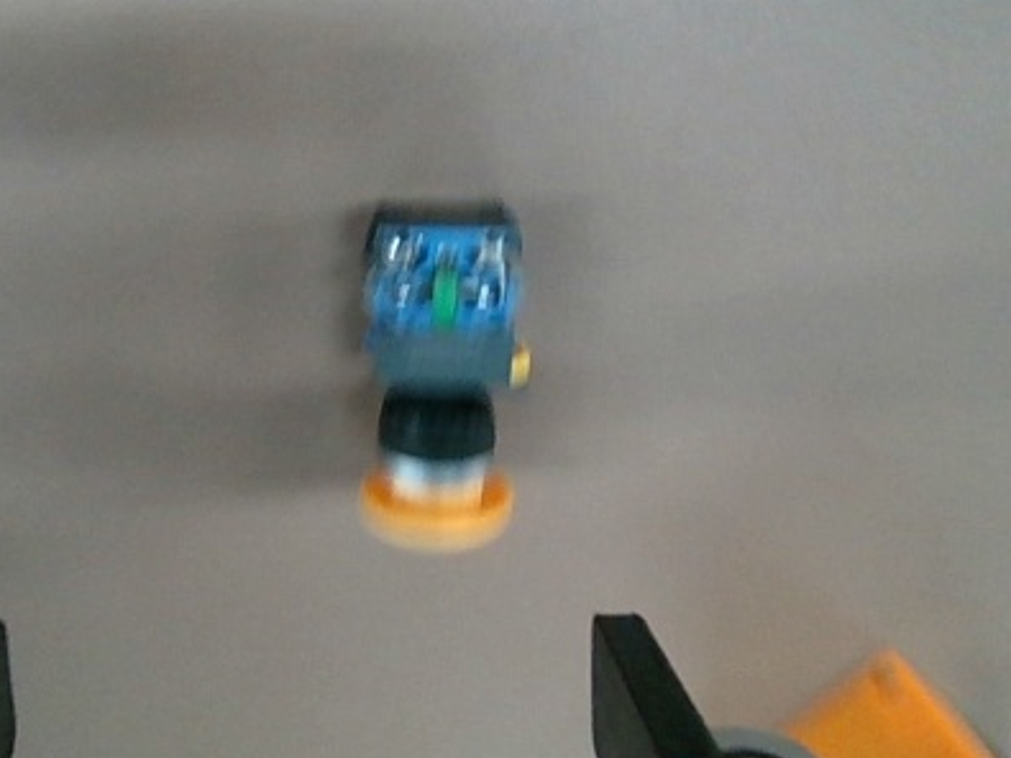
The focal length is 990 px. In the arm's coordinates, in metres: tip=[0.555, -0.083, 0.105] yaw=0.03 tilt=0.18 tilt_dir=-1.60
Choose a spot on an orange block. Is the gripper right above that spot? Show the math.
Orange block: pixel (886, 736)
Spot straight below the gripper: (325, 393)
Gap right in the picture ≈ 0.151 m
Gap up in the picture ≈ -0.095 m
Picture right, in the arm's axes = (cos(yaw), sin(yaw)) = (cos(0.03), sin(0.03)) = (1.000, 0.030)
Picture up, in the arm's axes = (-sin(yaw), cos(yaw)) = (-0.030, 1.000)
Move = gap right · picture right + gap up · picture up = 0.151 · (1.000, 0.030) + (-0.095) · (-0.030, 1.000) = (0.154, -0.090) m
New position = tip + move = (0.555, -0.083) + (0.154, -0.090) = (0.709, -0.173) m
Length of the move = √(0.154² + (-0.090)²) = 0.178 m
Lined up (within 0.02 m)? 0.178 ≥ 0.02, so no
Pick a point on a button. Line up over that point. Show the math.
Button: pixel (438, 377)
Spot straight below the gripper: (325, 393)
Gap right in the picture ≈ 0.027 m
Gap up in the picture ≈ 0.015 m
Picture right, in the arm's axes = (cos(yaw), sin(yaw)) = (cos(0.03), sin(0.03)) = (1.000, 0.030)
Picture up, in the arm's axes = (-sin(yaw), cos(yaw)) = (-0.030, 1.000)
Move = gap right · picture right + gap up · picture up = 0.027 · (1.000, 0.030) + 0.015 · (-0.030, 1.000) = (0.027, 0.016) m
New position = tip + move = (0.555, -0.083) + (0.027, 0.016) = (0.582, -0.067) m
Length of the move = √(0.027² + 0.016²) = 0.031 m
Lined up before the move (within 0.02 m)? 0.031 ≥ 0.02, so no
